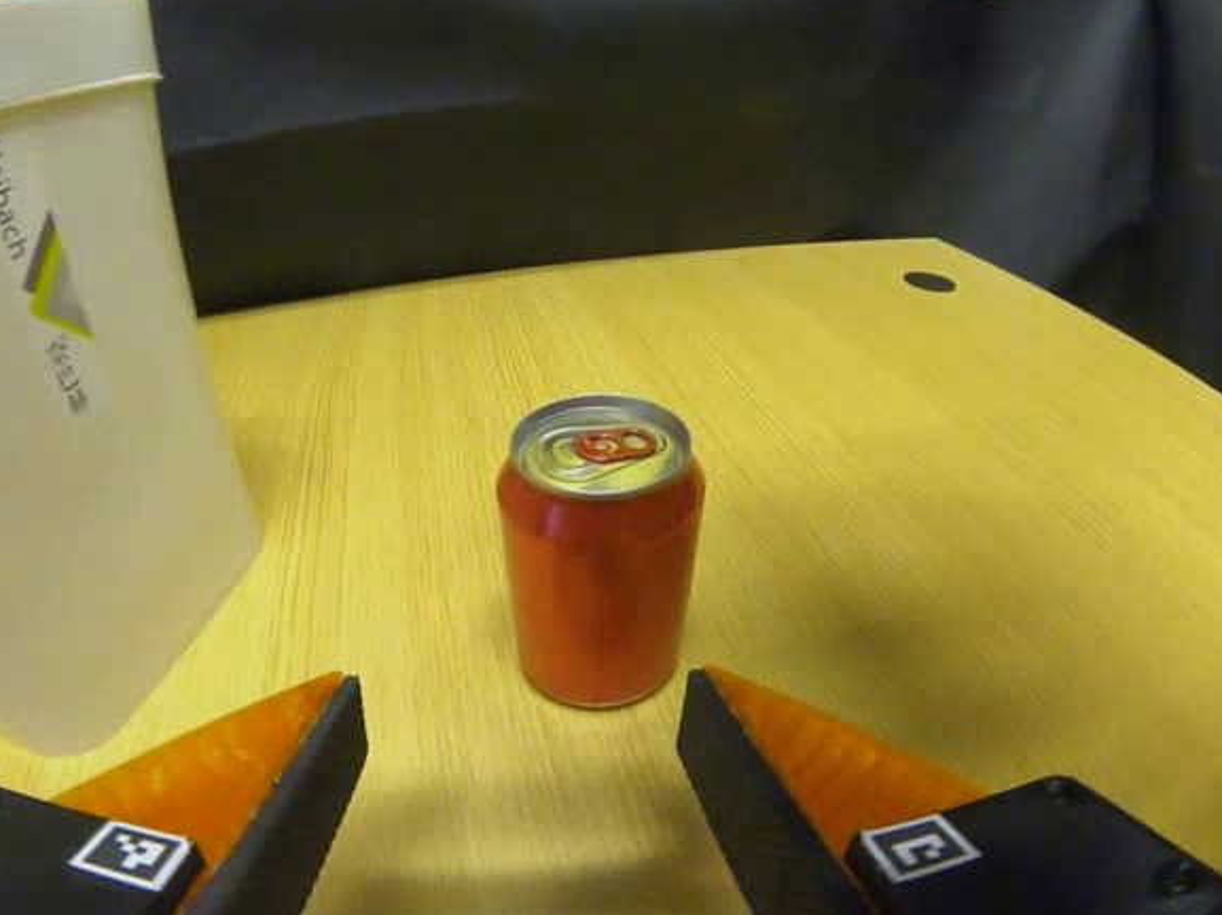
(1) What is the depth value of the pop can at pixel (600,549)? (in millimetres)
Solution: The depth is 176 millimetres.
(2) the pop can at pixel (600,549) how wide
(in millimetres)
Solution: Around 54 millimetres across.
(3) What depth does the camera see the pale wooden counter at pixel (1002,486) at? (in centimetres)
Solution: I'd say 32.1 centimetres.
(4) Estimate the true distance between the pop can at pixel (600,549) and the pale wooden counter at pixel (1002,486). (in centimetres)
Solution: roughly 29.2 centimetres
